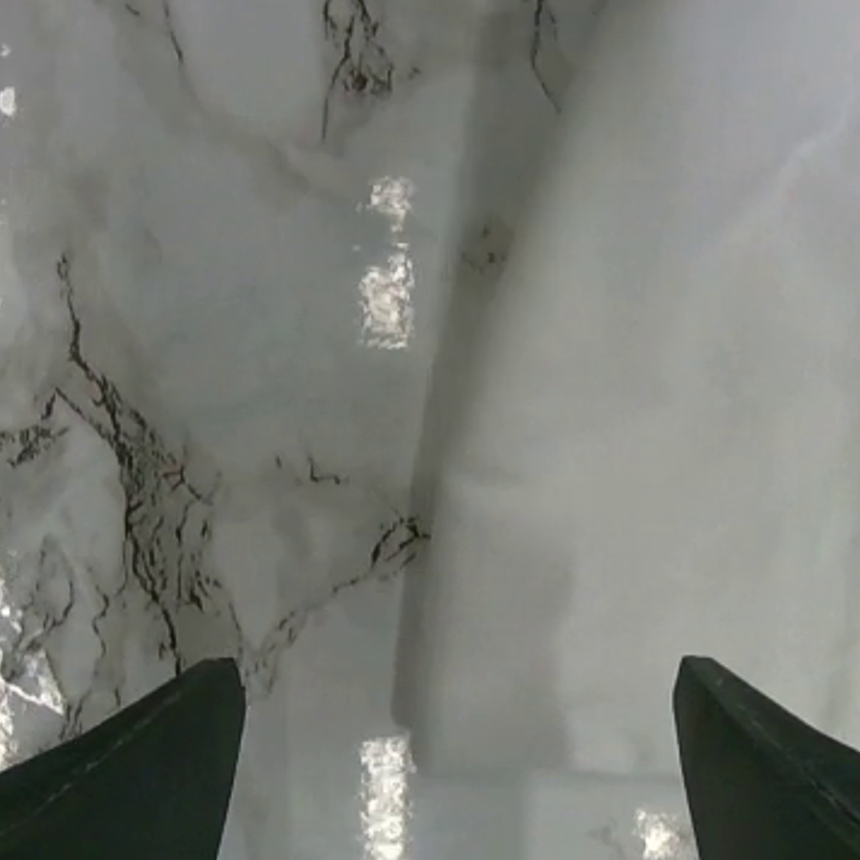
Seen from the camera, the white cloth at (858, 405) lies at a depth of 211 millimeters.
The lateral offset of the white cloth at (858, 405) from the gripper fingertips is 88 millimeters right.
